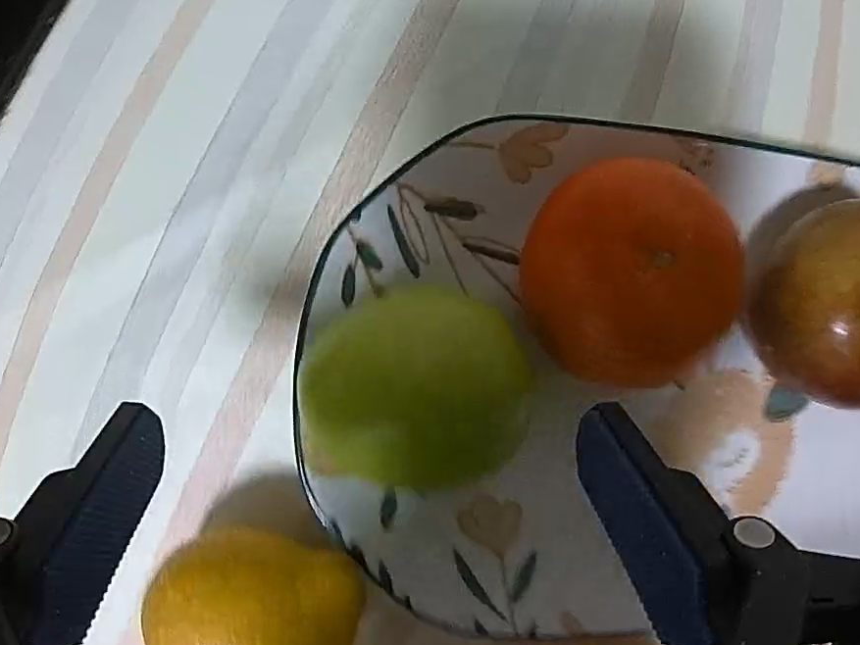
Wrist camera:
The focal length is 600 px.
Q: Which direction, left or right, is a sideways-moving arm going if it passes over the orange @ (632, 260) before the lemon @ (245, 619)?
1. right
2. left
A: 2
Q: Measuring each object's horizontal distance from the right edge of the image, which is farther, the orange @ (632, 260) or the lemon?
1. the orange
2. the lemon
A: 2
